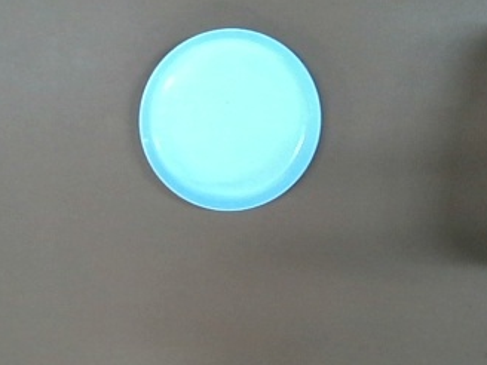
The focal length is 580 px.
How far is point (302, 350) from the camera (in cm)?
65.7
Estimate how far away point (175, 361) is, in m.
0.665
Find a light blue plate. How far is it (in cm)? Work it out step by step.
Pixel: (230, 113)
Edge pixels: (230, 28), (230, 209)
Apparent size = 209 - 28 = 181 px
Actual size ~ 18.6 cm
Distance from the camera = focal length * actual size / apparent size = 580 * 18.6 / 181 = 59.6 cm
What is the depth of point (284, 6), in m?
0.586
